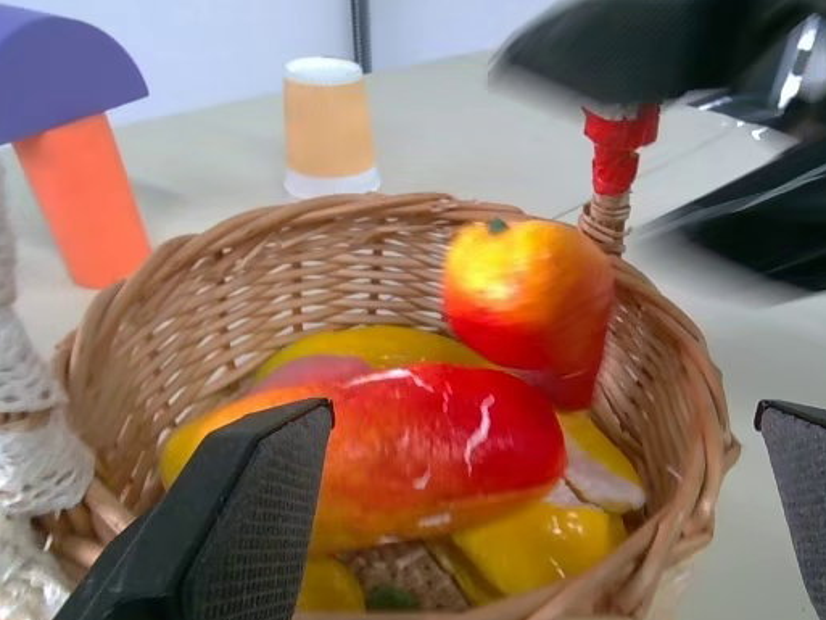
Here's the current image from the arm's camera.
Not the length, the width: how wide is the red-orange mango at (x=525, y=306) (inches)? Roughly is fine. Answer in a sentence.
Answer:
A gripper closing on the red-orange mango at (x=525, y=306) needs an opening of about 2 in.
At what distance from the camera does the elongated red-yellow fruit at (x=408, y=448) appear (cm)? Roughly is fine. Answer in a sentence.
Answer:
From the viewpoint of this photo, the elongated red-yellow fruit at (x=408, y=448) is 17 cm away.
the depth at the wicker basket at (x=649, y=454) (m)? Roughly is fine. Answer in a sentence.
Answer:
Along the camera's viewing axis, the wicker basket at (x=649, y=454) is 0.22 m out.
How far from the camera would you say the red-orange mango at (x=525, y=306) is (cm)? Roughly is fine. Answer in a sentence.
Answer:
The red-orange mango at (x=525, y=306) is at a depth of 18 cm.
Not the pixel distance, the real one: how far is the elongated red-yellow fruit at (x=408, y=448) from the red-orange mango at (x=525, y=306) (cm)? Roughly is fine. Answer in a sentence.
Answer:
The elongated red-yellow fruit at (x=408, y=448) and the red-orange mango at (x=525, y=306) are 5 cm apart.
